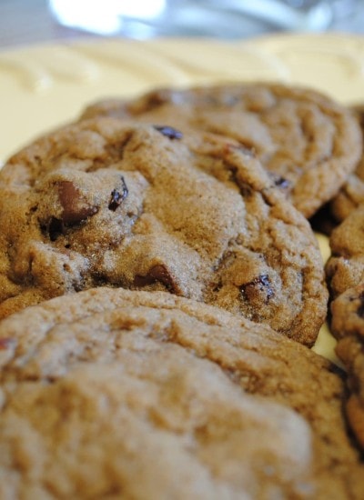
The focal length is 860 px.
Looking through the camera, the chocolate chunk at x=74, y=204 is about 19.3 centimetres away.
In this image, the depth of the dark red cherry bit at x=118, y=195 is roughly 19.8 centimetres.
